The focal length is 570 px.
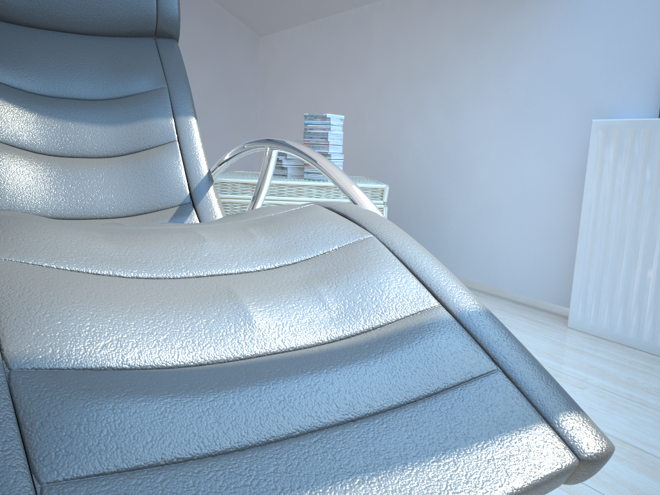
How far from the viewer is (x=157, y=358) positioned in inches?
23.1

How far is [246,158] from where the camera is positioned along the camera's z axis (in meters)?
4.68

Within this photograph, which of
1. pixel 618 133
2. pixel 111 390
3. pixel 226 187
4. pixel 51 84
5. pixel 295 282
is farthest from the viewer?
pixel 226 187

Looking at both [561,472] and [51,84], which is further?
[51,84]

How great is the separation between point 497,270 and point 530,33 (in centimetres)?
106

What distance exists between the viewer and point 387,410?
604 mm

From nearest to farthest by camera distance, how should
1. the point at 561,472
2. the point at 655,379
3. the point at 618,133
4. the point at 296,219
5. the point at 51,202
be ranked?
the point at 561,472, the point at 296,219, the point at 51,202, the point at 655,379, the point at 618,133

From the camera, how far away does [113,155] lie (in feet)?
5.17

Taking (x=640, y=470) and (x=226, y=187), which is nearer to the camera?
(x=640, y=470)

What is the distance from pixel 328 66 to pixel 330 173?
2800 millimetres

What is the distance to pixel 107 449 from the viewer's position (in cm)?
46

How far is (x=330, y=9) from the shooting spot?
3638 millimetres

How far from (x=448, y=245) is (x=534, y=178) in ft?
2.00

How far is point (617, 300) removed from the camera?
6.78ft

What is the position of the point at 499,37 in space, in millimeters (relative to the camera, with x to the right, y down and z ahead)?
(771, -955, 2595)

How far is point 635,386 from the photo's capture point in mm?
1684

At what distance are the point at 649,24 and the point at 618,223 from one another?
2.35 feet

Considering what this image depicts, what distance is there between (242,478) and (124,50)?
5.27 ft

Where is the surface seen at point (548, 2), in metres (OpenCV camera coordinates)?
(0.91, -1.02, 2.38)

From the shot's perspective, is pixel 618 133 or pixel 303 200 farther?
pixel 303 200

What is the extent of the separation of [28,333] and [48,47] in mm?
1386

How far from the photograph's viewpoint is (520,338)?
2087mm

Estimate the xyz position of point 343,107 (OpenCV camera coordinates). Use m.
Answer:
(0.09, -0.90, 3.65)
